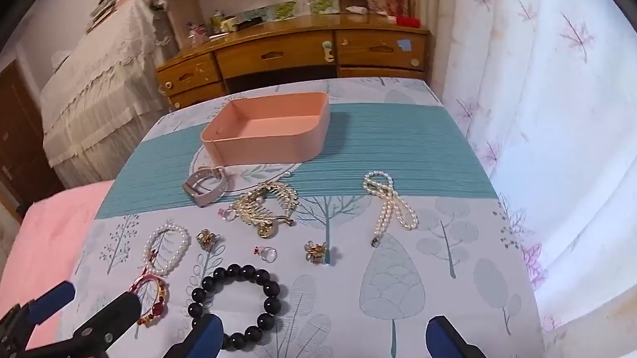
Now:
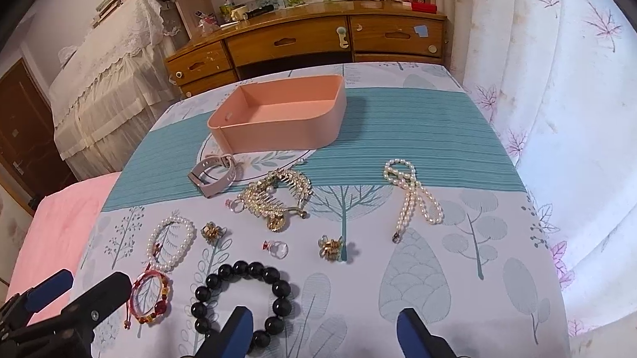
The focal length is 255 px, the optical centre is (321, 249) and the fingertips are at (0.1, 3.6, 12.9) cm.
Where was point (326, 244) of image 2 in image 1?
[311, 248]
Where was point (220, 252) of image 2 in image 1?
[214, 257]
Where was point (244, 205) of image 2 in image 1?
[236, 214]
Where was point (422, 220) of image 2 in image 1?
[398, 226]
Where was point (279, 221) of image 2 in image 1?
[268, 228]
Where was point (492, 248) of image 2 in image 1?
[463, 250]
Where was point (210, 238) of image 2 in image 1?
[204, 244]
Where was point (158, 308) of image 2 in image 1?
[155, 309]
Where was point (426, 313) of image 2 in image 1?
[402, 308]
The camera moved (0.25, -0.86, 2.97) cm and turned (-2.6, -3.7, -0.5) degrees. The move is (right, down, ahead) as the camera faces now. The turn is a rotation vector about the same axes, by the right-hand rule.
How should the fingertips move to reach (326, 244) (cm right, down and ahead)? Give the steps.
Match in image 1: (311, 248)
Lens distortion: small
With the camera's turn undone = (311, 248) rotated by (2.6, 3.7, 0.5) degrees = (328, 236)
Shift in y = 236 - 244 = -8 px, too small to triangulate
Depth ≈ 26.2 cm
Right of the camera = (x - centre x) · depth / focal length = (326 - 321) · 26.2 / 255 = 0.5 cm
Down from the camera = (y - centre y) · depth / focal length = (244 - 249) · 26.2 / 255 = -0.5 cm
Offset = (right, down, depth) - fingertips = (0.5, -0.5, 26.2) - (0.1, 3.6, 12.9) = (0.4, -4.1, 13.3) cm
Would closing now pinch that exact spot? no
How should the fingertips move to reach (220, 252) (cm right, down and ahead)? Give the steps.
Match in image 1: (214, 257)
Lens distortion: too large to triangulate
Depth ≈ 29.2 cm
Right of the camera ≈ -12.3 cm
Down from the camera ≈ 0.4 cm
Offset = (right, down, depth) - fingertips = (-12.3, 0.4, 29.2) - (0.1, 3.6, 12.9) = (-12.4, -3.2, 16.3) cm
Would closing now pinch that exact spot? no
